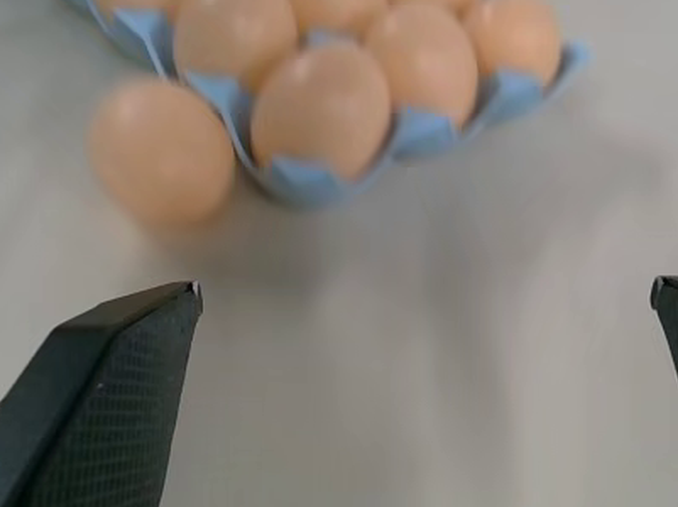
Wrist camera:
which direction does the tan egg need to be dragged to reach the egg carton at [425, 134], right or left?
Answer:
Right.
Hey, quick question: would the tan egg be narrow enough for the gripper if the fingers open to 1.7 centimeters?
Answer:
No.
